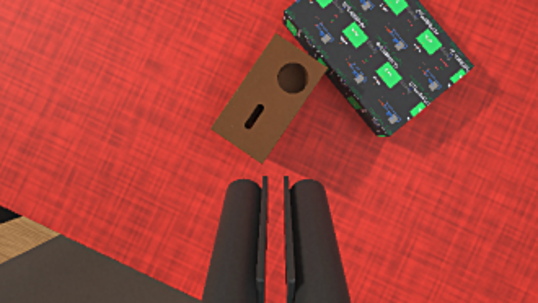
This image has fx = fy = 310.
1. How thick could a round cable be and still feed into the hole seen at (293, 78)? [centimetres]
2.9 cm
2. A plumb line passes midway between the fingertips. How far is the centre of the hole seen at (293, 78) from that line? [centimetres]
7.1 cm
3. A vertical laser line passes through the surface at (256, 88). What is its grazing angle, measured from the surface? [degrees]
90°
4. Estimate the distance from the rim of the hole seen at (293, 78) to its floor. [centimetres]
2.4 cm
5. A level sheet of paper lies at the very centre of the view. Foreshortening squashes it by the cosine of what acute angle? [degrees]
4°
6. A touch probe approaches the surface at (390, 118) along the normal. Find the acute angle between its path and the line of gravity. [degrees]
0°
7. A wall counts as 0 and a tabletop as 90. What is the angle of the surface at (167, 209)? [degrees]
90°
